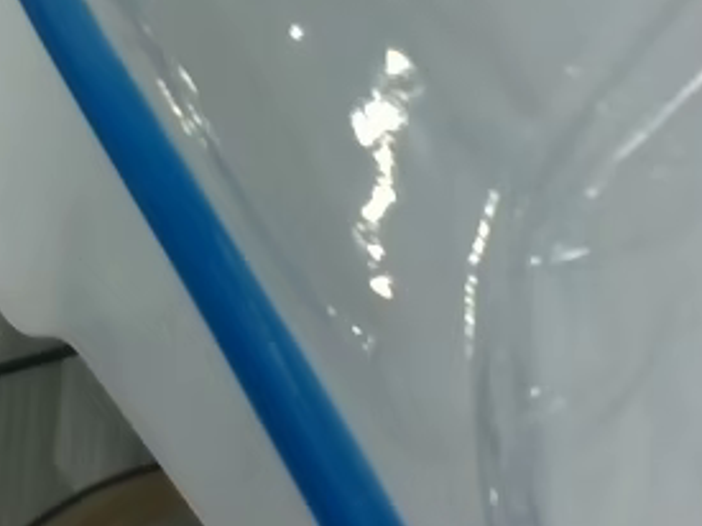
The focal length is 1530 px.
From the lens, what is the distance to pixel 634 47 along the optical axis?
11.76 inches

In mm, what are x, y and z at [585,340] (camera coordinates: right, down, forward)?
(47, 16, 313)

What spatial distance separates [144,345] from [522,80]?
195 mm

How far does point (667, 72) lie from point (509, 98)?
4.3cm

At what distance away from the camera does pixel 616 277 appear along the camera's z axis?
305 millimetres

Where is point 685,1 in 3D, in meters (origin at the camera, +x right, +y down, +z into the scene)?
(0.063, -0.049, 0.287)

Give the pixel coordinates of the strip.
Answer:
(149, 164)

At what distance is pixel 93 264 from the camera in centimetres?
50.6

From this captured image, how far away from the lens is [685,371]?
29.6 centimetres

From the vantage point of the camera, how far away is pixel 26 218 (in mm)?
558

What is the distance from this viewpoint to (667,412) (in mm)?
300

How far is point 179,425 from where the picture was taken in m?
0.463

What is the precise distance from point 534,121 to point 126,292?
20.2cm

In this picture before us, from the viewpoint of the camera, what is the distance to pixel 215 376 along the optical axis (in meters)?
0.437

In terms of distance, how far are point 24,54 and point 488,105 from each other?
260 mm
